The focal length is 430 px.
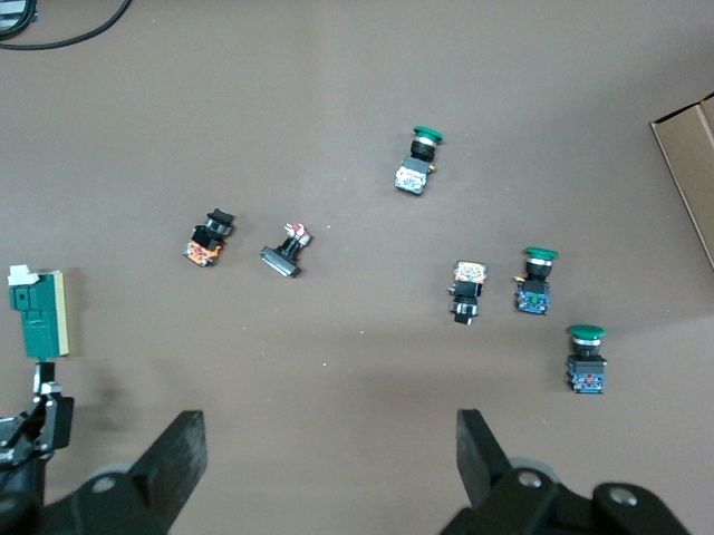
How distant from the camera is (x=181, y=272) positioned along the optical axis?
597 mm

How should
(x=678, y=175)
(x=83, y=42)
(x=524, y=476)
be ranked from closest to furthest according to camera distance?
(x=524, y=476)
(x=678, y=175)
(x=83, y=42)

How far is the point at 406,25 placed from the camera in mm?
538

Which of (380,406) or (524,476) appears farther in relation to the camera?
(380,406)

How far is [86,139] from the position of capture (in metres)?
0.60

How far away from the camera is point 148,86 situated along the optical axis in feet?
1.93

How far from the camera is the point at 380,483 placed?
575 millimetres

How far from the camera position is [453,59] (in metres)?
0.53

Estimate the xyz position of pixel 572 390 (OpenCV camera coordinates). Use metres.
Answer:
(0.265, 0.151, 0.534)

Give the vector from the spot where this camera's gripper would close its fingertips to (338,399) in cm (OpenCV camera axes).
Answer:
(-1.8, 11.4, 41.2)

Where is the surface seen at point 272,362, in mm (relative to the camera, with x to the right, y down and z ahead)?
(-118, 127, 586)

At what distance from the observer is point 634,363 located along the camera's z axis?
52.3 centimetres

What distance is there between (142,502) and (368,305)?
1.518ft

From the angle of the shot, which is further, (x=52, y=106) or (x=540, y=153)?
(x=52, y=106)

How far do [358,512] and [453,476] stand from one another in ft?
0.46

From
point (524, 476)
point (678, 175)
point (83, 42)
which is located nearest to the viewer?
point (524, 476)

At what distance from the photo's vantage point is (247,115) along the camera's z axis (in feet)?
1.88

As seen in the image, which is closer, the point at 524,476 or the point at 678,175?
the point at 524,476

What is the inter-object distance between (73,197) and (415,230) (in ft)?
1.60

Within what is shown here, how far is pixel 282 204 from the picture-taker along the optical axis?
0.57m

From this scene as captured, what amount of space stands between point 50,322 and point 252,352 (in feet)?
0.94

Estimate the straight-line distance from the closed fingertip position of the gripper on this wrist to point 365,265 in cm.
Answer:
40.3

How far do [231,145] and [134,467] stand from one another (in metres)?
0.52

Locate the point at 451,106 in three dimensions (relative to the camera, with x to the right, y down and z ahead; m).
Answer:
(0.114, -0.203, 0.536)

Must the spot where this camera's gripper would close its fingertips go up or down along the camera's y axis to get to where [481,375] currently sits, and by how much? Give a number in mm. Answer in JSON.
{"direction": "down", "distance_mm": 75}

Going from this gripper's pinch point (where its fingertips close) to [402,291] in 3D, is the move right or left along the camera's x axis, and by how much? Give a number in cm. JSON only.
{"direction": "right", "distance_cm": 6.5}

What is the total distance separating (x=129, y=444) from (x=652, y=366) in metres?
0.71
